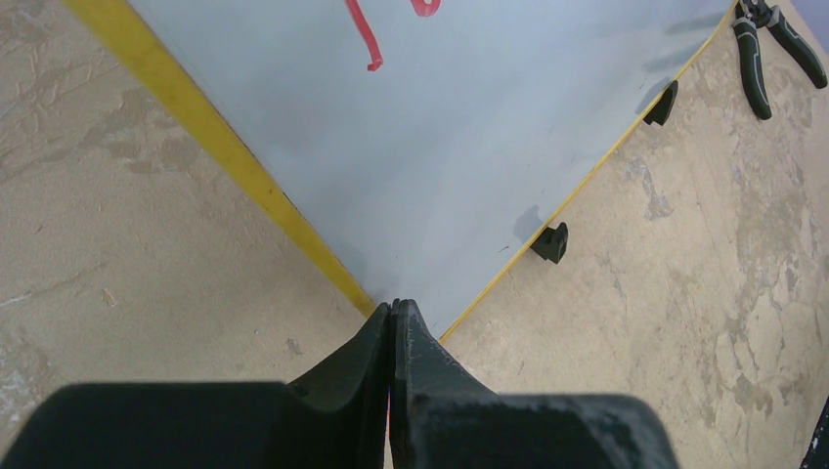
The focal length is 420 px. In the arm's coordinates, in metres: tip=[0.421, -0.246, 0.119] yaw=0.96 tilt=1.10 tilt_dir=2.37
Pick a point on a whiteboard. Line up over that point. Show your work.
Whiteboard: at (427, 153)
Where the gripper would land: (351, 318)
Gap right in the image ≈ -0.003 m
Gap up in the image ≈ 0.041 m
Image right, in the arm's axes = (cos(yaw), sin(yaw)) = (cos(0.96), sin(0.96)) = (0.574, 0.819)
Image up, in the arm's axes = (-sin(yaw), cos(yaw)) = (-0.819, 0.574)
Move = gap right × image right + gap up × image up = -0.003 × (0.574, 0.819) + 0.041 × (-0.819, 0.574) = (-0.035, 0.021) m
Goal = tip + move = (0.421, -0.246) + (-0.035, 0.021) = (0.386, -0.225) m
Distance to move = √((-0.035)² + 0.021²) = 0.041 m
Lined up to begin with (within 0.02 m)? 0.041 ≥ 0.02, so no
